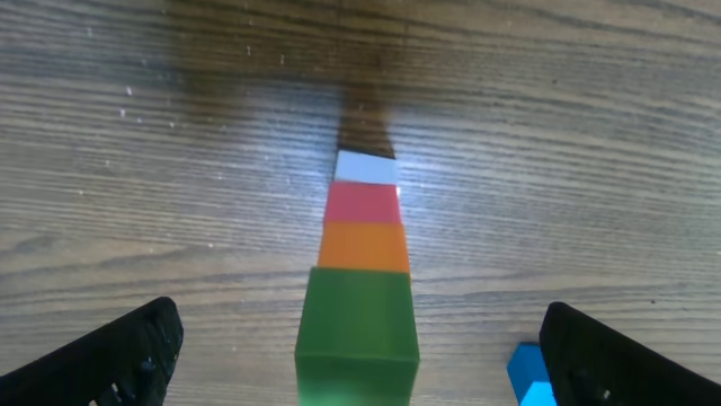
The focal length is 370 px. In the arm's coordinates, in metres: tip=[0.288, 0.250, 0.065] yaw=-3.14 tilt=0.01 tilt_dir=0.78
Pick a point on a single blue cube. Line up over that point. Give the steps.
Single blue cube: pixel (530, 378)
Going straight down, the gripper lands at: (360, 320)
Error right in the image ≈ 0.098 m
Error up in the image ≈ -0.111 m
Image right, in the arm's axes = (cos(yaw), sin(yaw)) = (cos(-3.14), sin(-3.14)) = (-1.000, -0.002)
Image up, in the arm's axes = (-sin(yaw), cos(yaw)) = (0.002, -1.000)
Move = error right × image right + error up × image up = 0.098 × (-1.000, -0.002) + (-0.111) × (0.002, -1.000) = (-0.098, 0.111) m
Goal = tip + move = (0.288, 0.250) + (-0.098, 0.111) = (0.190, 0.361) m
Distance to move = √((-0.098)² + 0.111²) = 0.148 m
Lined up before the move (within 0.02 m)? 0.148 ≥ 0.02, so no
